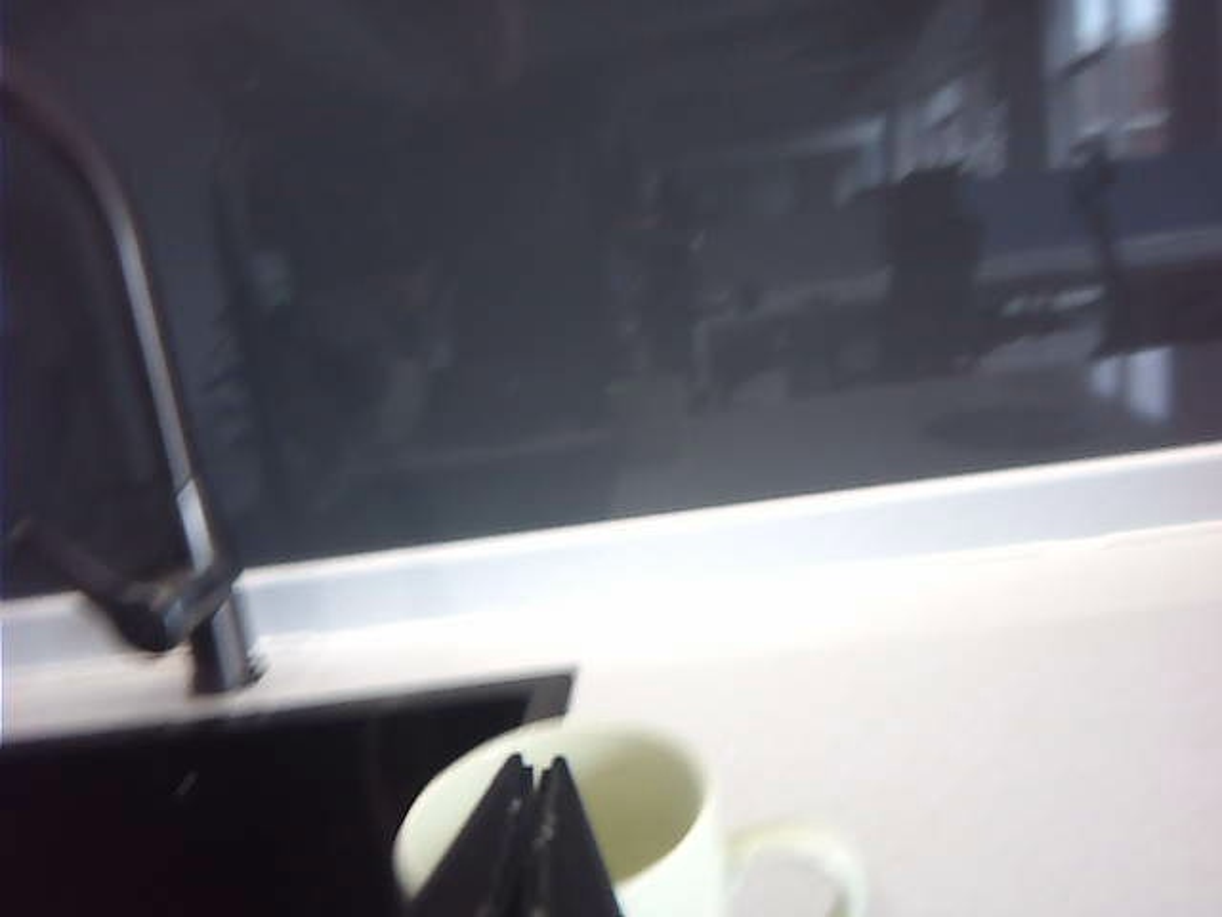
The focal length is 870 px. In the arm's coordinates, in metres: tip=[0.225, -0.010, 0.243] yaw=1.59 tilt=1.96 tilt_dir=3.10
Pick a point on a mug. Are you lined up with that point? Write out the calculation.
Mug: pixel (652, 801)
Going straight down, the gripper lands: below the image
Error right in the image ≈ 0.002 m
Error up in the image ≈ 0.164 m
Image right, in the arm's axes = (cos(yaw), sin(yaw)) = (cos(1.59), sin(1.59)) = (-0.019, 1.000)
Image up, in the arm's axes = (-sin(yaw), cos(yaw)) = (-1.000, -0.019)
Move = error right * image right + error up * image up = 0.002 * (-0.019, 1.000) + 0.164 * (-1.000, -0.019) = (-0.164, -0.001) m
Target = tip + move = (0.225, -0.010) + (-0.164, -0.001) = (0.061, -0.011) m
Distance to move = sqrt((-0.164)^2 + (-0.001)^2) = 0.164 m
Lined up (within 0.02 m)? 0.164 >= 0.02, so no
